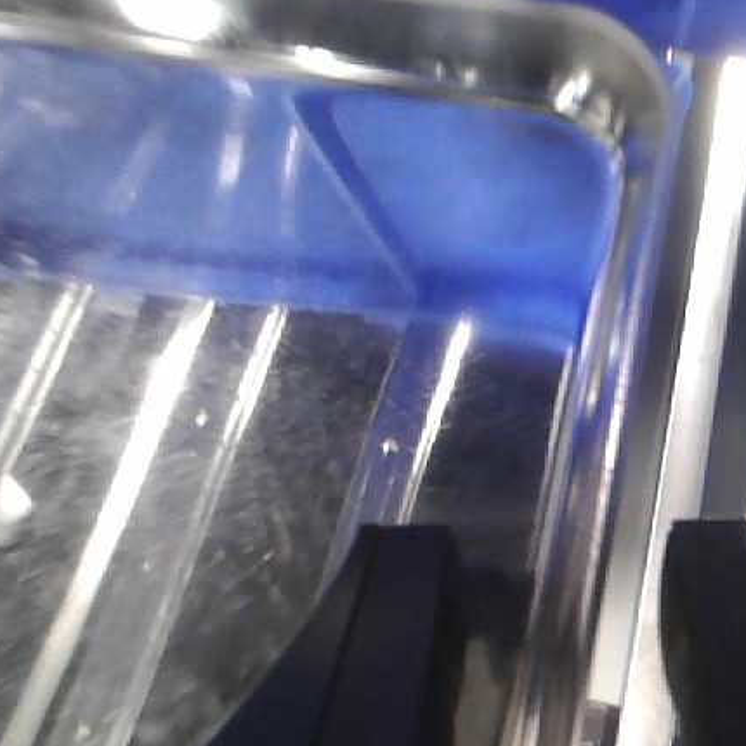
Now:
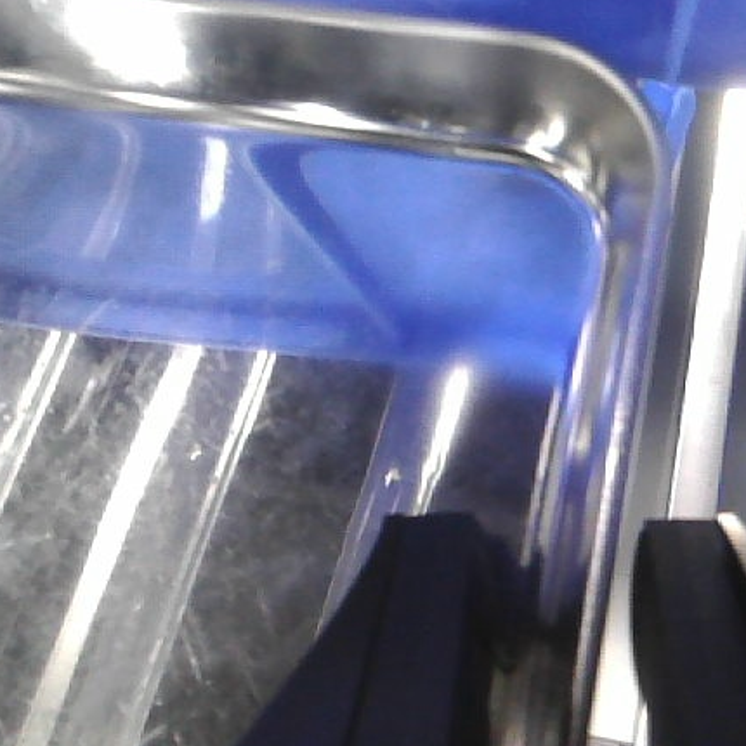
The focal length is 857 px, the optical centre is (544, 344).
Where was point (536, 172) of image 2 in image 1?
[562, 120]
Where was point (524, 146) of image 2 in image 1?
[551, 97]
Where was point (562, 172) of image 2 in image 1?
[585, 120]
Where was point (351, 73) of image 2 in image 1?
[401, 33]
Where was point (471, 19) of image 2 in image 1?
out of view
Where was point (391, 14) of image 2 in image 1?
out of view
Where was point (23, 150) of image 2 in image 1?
[104, 96]
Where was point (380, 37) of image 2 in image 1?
[429, 1]
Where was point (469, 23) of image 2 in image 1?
out of view
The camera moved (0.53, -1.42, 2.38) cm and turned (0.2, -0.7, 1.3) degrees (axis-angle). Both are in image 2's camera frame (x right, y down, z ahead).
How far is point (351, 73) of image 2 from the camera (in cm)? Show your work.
In image 1: (401, 33)
Lens distortion: small
Without the rotation = (401, 33) rotated by (-0.2, 0.7, -1.3) degrees = (405, 40)
Shift in x = 405 − 351 = 54 px
Pixels from centre = 405 − 544 = -139 px
Depth = (focal length × move right − pixels from centre × move ahead) ÷ shift = (857 × 0.53 − (-139) × 2.38) ÷ 54 = (454.21 − (-330.82)) ÷ 54 = 785.03 ÷ 54 = 14.5 cm
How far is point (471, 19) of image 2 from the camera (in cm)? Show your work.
In image 1: out of view, so can't triangulate
Depth by eye ≈ 14.5 cm
